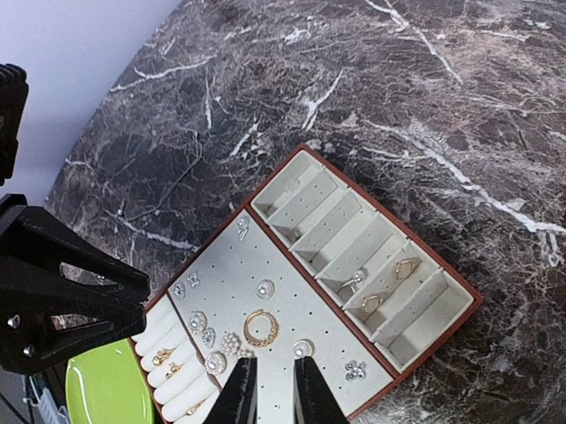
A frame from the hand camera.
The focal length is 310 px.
Is it the case that the spot at pixel (50,347) is closer to the camera than the spot at pixel (488,313)? Format: JSON
=> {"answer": true}
Could you tell me how far apart the spot at pixel (50,347) and the spot at pixel (450,235) really are? Answer in centimeters. Format: JSON
=> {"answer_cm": 23.1}
The spot at pixel (500,230): more than 9.7 cm from the lens or not? Format: JSON
=> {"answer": true}
